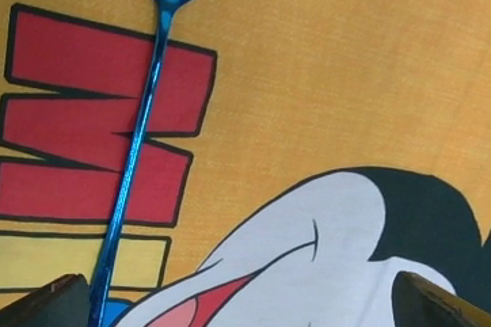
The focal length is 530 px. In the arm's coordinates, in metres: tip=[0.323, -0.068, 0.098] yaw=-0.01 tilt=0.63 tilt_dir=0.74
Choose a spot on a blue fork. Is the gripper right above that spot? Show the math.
Blue fork: pixel (140, 130)
Spot straight below the gripper: (144, 189)
Error right in the image ≈ 0.000 m
Error up in the image ≈ 0.025 m
Image right, in the arm's axes = (cos(yaw), sin(yaw)) = (cos(-0.01), sin(-0.01)) = (1.000, -0.010)
Image up, in the arm's axes = (-sin(yaw), cos(yaw)) = (0.010, 1.000)
Move = error right × image right + error up × image up = 0.000 × (1.000, -0.010) + 0.025 × (0.010, 1.000) = (0.000, 0.025) m
Target = tip + move = (0.323, -0.068) + (0.000, 0.025) = (0.323, -0.043) m
Length of the move = √(0.000² + 0.025²) = 0.025 m
Lined up (within 0.02 m)? 0.025 ≥ 0.02, so no
